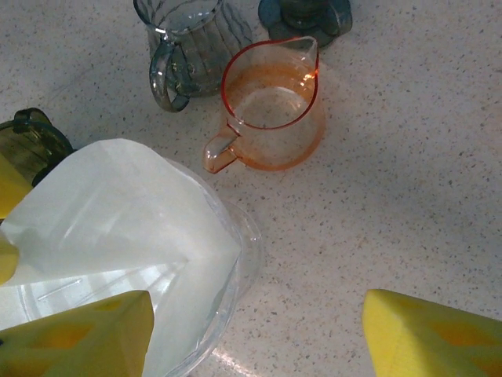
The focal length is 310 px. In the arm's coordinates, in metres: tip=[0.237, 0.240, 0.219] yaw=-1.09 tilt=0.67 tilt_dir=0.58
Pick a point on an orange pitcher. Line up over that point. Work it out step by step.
Orange pitcher: at (275, 109)
Spot straight below the gripper: (273, 271)
Error right in the image ≈ 0.006 m
Error up in the image ≈ 0.166 m
Image right, in the arm's axes = (cos(yaw), sin(yaw)) = (cos(-1.09), sin(-1.09)) = (0.462, -0.887)
Image up, in the arm's axes = (-sin(yaw), cos(yaw)) = (0.887, 0.462)
Move = error right × image right + error up × image up = 0.006 × (0.462, -0.887) + 0.166 × (0.887, 0.462) = (0.150, 0.071) m
Target = tip + move = (0.237, 0.240) + (0.150, 0.071) = (0.387, 0.311) m
Length of the move = √(0.150² + 0.071²) = 0.166 m
Lined up before moving (within 0.02 m)? 0.166 ≥ 0.02, so no
